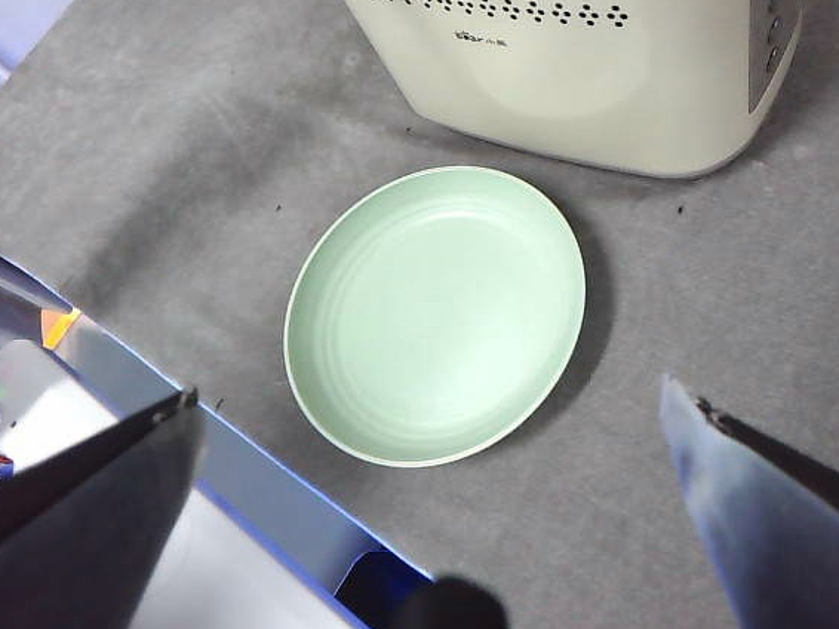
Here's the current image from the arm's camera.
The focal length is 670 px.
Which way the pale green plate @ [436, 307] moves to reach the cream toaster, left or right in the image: right.
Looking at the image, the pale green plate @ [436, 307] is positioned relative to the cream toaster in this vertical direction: down.
